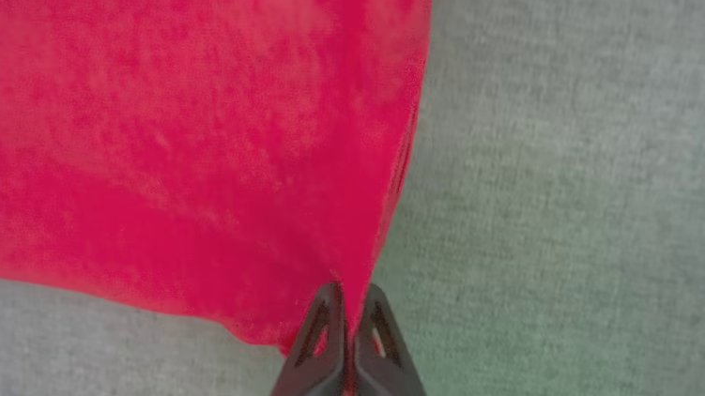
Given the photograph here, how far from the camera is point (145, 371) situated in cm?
11.5

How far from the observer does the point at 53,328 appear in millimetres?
115

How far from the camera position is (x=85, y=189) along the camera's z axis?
0.107m

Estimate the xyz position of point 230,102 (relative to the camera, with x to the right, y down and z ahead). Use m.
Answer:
(-0.027, -0.021, 0.104)

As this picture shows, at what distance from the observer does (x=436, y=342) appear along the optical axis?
4.46 inches

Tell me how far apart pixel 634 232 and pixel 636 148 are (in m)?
0.020

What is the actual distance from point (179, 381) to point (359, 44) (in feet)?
0.305

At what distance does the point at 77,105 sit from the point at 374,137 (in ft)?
0.227

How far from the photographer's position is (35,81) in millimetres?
106

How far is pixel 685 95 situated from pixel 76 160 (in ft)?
0.469

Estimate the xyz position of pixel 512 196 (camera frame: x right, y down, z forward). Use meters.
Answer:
(0.038, 0.000, 0.111)

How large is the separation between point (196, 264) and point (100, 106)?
0.043 meters

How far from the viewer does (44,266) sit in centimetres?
11.0

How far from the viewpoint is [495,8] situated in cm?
11.1

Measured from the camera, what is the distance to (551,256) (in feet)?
0.366

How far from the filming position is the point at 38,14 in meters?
0.106

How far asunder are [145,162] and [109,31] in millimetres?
31

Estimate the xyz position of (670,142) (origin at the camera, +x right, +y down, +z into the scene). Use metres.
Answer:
(0.074, -0.013, 0.108)
